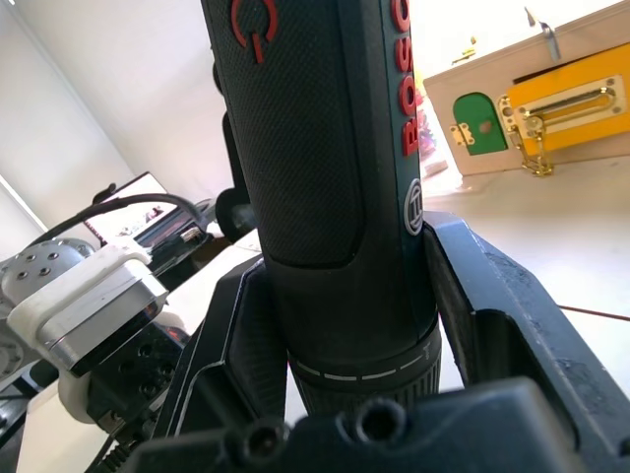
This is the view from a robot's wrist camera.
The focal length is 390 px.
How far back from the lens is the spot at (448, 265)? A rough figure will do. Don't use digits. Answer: Seven centimetres
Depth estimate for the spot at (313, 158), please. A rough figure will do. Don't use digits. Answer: Six centimetres
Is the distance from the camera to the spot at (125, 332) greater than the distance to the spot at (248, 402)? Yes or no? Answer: Yes
